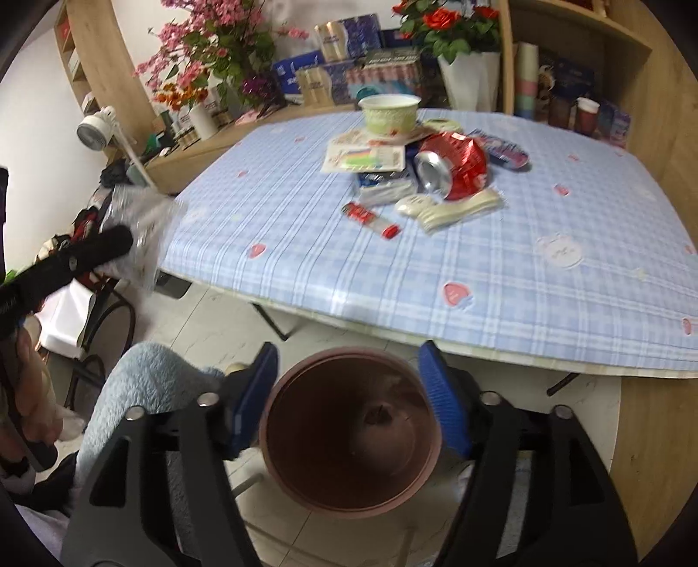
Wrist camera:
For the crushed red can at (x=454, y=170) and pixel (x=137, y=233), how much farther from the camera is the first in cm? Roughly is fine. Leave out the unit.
19
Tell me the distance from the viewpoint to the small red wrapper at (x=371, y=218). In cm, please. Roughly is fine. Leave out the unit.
33
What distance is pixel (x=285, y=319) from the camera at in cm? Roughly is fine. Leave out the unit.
88
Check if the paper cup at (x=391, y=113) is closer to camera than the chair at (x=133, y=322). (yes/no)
Yes.
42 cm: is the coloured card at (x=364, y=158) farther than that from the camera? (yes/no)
No.
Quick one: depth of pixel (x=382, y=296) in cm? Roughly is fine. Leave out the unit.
27
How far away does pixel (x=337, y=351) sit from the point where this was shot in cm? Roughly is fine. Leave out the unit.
41
